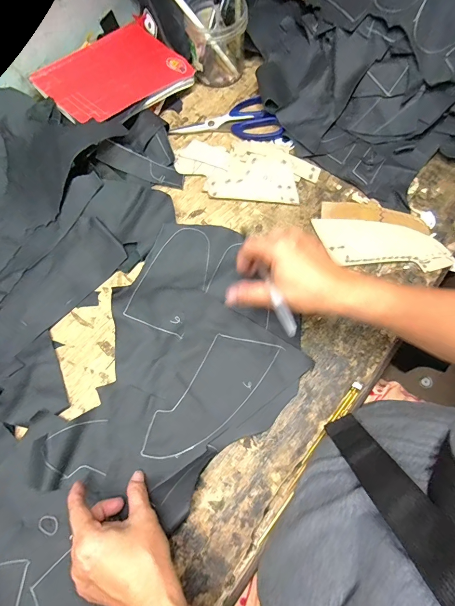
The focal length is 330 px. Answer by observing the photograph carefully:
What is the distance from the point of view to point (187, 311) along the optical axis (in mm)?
410

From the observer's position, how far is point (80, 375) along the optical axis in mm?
397

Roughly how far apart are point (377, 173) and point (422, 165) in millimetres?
67

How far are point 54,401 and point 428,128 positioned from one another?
1.963 ft

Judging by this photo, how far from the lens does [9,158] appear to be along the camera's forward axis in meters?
0.457

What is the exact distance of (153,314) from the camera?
0.408 m

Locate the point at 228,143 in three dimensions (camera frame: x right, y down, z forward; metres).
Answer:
(0.002, -0.240, 0.496)

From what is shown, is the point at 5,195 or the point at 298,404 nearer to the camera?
the point at 298,404

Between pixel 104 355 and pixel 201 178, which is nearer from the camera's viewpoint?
pixel 104 355

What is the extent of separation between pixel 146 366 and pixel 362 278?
259 mm

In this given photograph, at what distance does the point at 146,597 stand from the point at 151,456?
0.118 meters

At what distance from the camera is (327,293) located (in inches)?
12.17

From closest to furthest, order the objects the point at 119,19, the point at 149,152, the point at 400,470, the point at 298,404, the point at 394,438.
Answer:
the point at 400,470 < the point at 394,438 < the point at 298,404 < the point at 149,152 < the point at 119,19

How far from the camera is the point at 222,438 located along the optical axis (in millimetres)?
362

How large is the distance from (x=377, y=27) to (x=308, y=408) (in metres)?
0.514

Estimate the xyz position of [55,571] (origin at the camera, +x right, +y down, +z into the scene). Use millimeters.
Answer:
(-168, 263, 322)

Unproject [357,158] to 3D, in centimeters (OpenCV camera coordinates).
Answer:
(18.6, -20.7, 47.0)

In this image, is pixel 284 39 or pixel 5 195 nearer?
pixel 5 195

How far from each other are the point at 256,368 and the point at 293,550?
0.563 ft

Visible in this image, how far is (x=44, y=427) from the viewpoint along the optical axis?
14.60 inches

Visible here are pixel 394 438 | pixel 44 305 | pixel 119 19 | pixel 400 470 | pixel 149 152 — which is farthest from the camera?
pixel 119 19

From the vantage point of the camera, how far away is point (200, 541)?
33.3 centimetres

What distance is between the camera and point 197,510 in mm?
342
